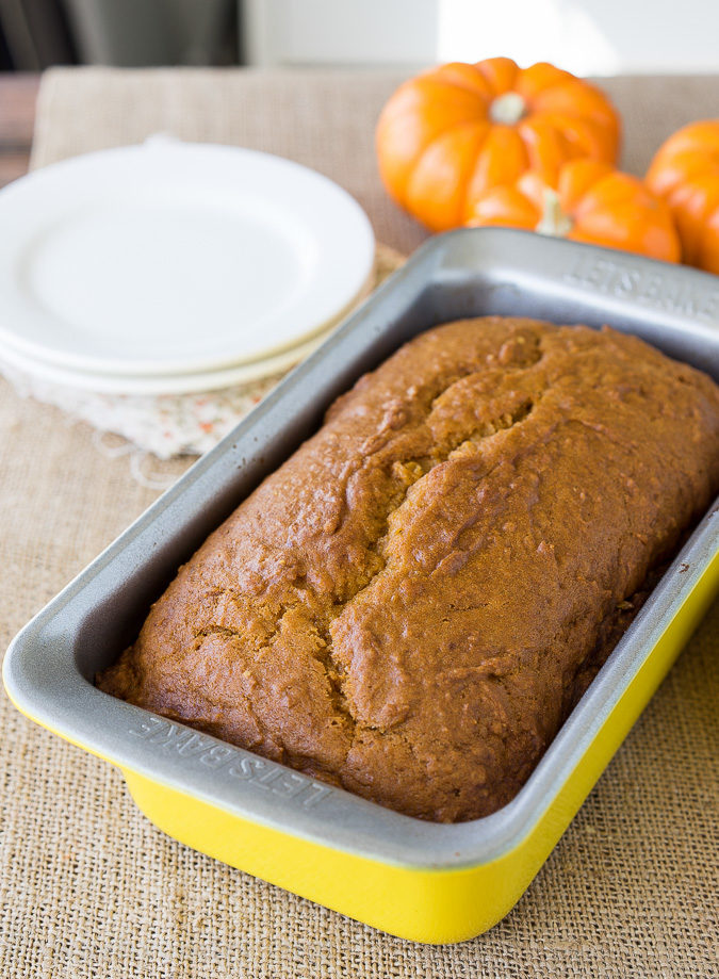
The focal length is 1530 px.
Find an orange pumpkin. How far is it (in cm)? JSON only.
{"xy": [486, 132], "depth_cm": 59.4}
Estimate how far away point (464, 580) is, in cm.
42.6
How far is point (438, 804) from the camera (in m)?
0.405
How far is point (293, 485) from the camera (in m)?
0.448
